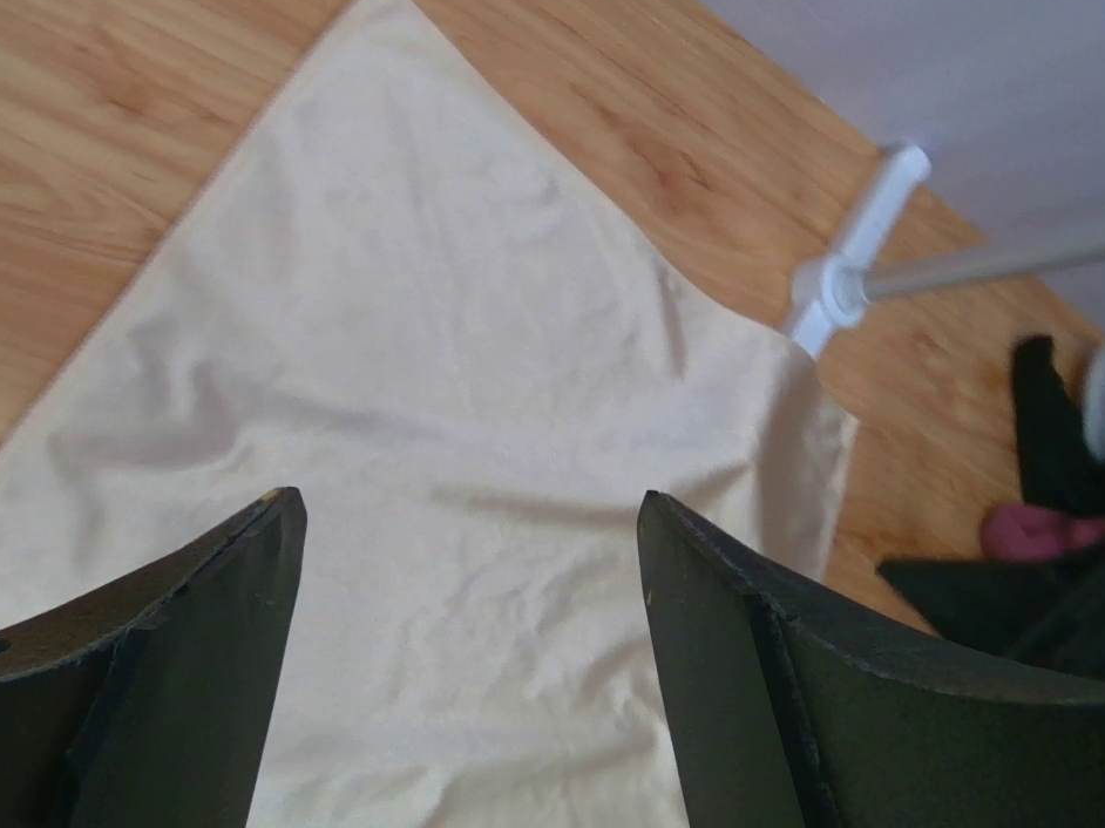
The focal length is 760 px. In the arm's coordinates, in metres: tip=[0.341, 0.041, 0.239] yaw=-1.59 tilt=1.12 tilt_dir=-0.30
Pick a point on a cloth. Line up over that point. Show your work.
Cloth: at (402, 337)
Spot straight below the gripper: (220, 528)
Gap right in the image ≈ 0.086 m
Gap up in the image ≈ 0.102 m
Image right, in the arm's axes = (cos(yaw), sin(yaw)) = (cos(-1.59), sin(-1.59)) = (-0.019, -1.000)
Image up, in the arm's axes = (-sin(yaw), cos(yaw)) = (1.000, -0.019)
Move = gap right × image right + gap up × image up = 0.086 × (-0.019, -1.000) + 0.102 × (1.000, -0.019) = (0.100, -0.088) m
Goal = tip + move = (0.341, 0.041) + (0.100, -0.088) = (0.441, -0.047) m
Length of the move = √(0.100² + (-0.088)²) = 0.133 m
Lined up already (within 0.02 m)? 0.133 ≥ 0.02, so no
